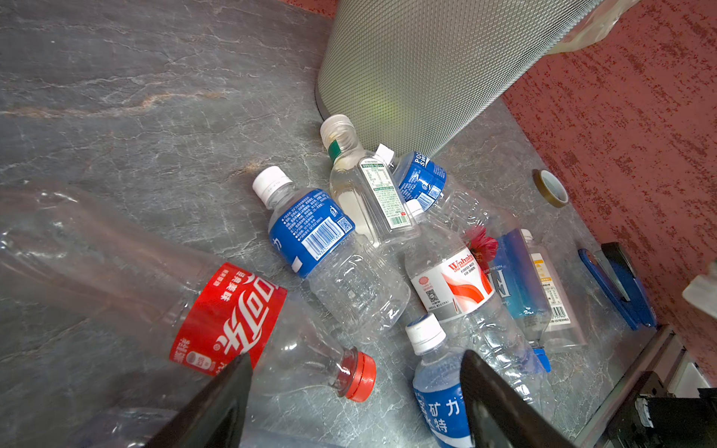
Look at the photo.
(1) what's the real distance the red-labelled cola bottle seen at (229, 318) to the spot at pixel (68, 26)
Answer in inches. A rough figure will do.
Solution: About 13 in, straight-line.
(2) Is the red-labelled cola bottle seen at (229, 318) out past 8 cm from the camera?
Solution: Yes
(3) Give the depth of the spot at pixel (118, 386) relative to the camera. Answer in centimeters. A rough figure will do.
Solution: 16 cm, roughly.
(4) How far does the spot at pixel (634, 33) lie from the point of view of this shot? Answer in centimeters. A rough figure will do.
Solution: Close to 55 cm.
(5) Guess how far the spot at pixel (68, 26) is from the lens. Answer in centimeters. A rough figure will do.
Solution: Its depth is about 25 cm.
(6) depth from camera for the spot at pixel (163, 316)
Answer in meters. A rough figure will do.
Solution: It's about 0.14 m away.
